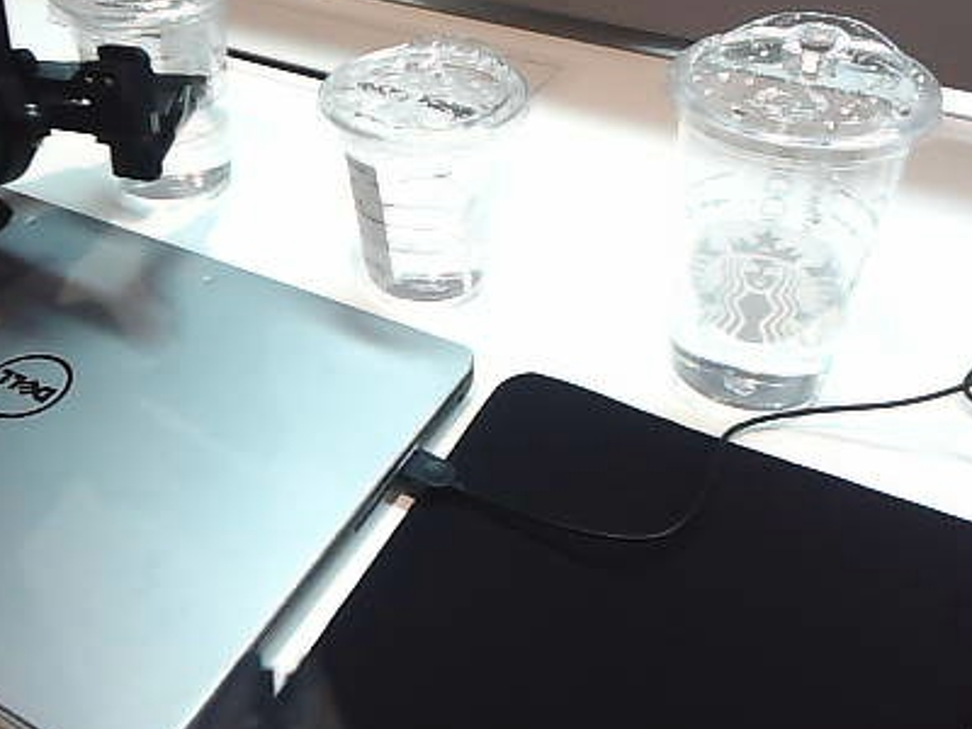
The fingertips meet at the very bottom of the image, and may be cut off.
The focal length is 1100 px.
| TCP advance needed to reach the laptop near 52,453 | 11 inches. |
| the laptop near 52,453 left/right of gripper | Left. |
| left or right from the fingertips to the cup near 803,108 | Right. |
